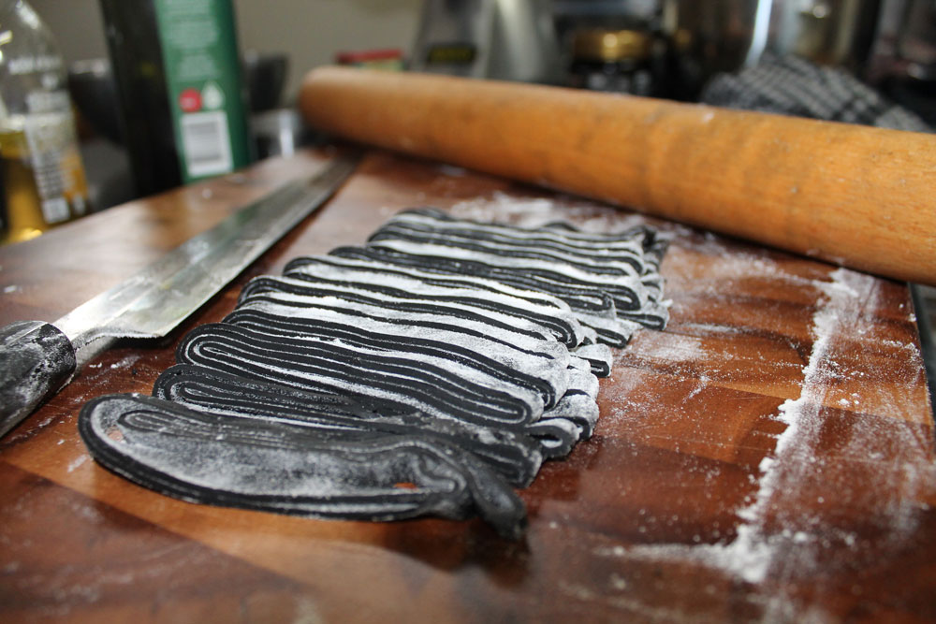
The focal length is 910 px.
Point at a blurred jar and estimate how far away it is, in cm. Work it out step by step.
Position in the image: (612, 61)
Opposite edges: (572, 52), (651, 69)
Span in pixels = sqrt((651 - 572)^2 + (69 - 52)^2) = 81 px
Actual span ≈ 6.9 cm
Distance = focal length * actual span / span in pixels = 910 * 6.9 / 81 = 77.5 cm
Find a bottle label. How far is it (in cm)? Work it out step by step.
Position in the image: (54, 156)
Opposite edges: (44, 92), (65, 220)
Span in pixels = sqrt((65 - 44)^2 + (220 - 92)^2) = 130 px
Actual span ≈ 8.4 cm
Distance = focal length * actual span / span in pixels = 910 * 8.4 / 130 = 58.8 cm
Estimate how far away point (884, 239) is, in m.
0.46
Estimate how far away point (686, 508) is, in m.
0.34
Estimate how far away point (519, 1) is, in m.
0.83
